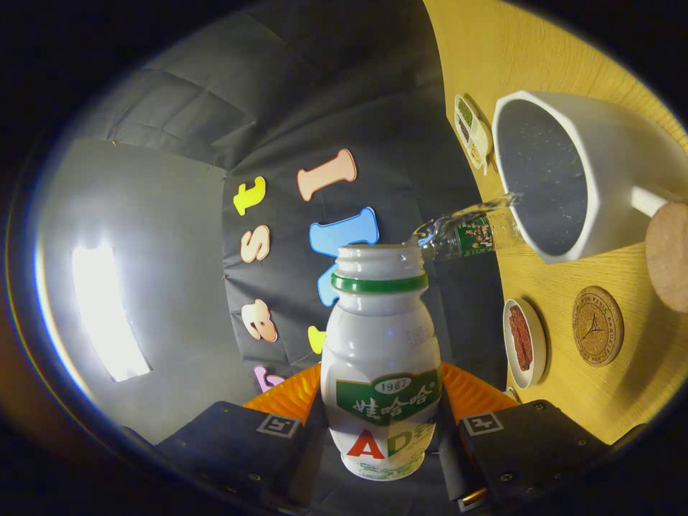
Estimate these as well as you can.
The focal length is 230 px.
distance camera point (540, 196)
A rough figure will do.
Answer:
The camera is 3 inches from point (540, 196).
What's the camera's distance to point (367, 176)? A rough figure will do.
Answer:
The camera is 32 inches from point (367, 176).
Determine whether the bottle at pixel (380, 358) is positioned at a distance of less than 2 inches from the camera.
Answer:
no
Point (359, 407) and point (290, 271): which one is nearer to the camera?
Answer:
Point (359, 407) is closer.
